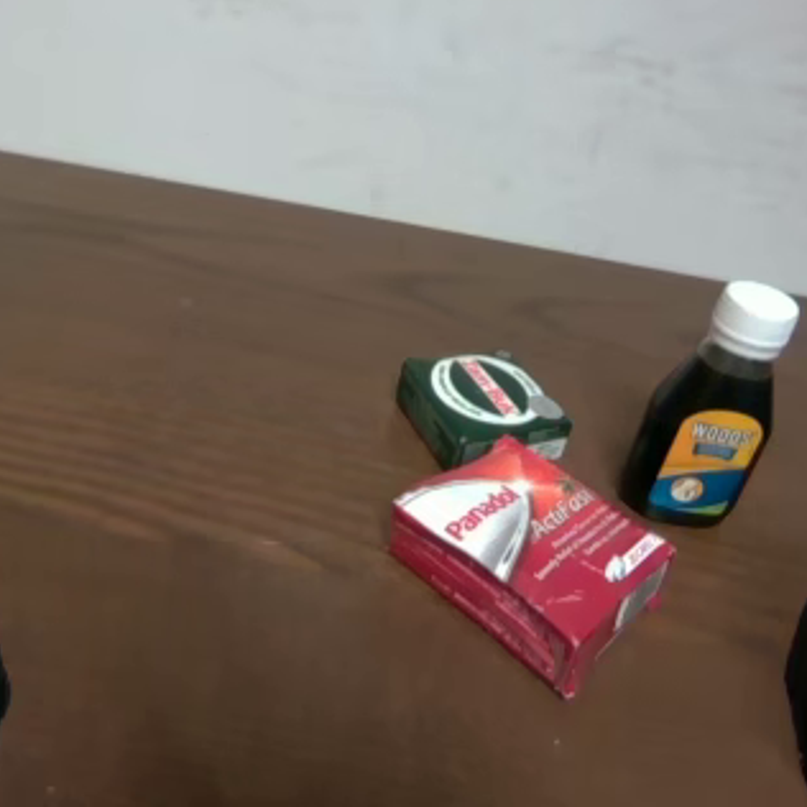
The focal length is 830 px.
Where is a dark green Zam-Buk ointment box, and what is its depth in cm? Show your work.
Position in the image: (476, 402)
Opposite edges: (408, 414), (561, 406)
Span in the image = sqrt((561 - 408)^2 + (414 - 406)^2) = 153 px
Real span ≈ 7.3 cm
Depth = focal length * real span / span in the image = 830 * 7.3 / 153 = 39.6 cm
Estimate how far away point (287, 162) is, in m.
0.603
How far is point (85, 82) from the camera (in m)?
0.592
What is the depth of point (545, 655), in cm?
28.4
